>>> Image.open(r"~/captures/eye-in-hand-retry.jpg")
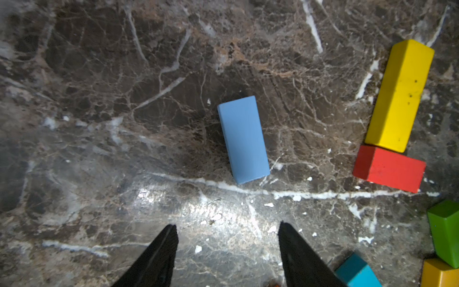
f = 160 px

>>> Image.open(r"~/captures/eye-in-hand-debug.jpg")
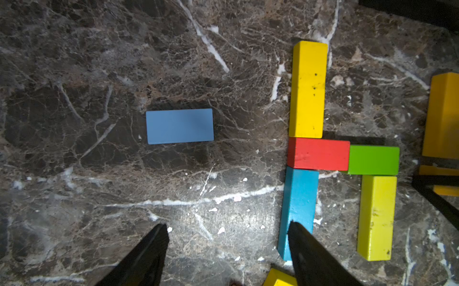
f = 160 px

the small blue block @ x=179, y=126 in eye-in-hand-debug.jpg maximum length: 6 centimetres.
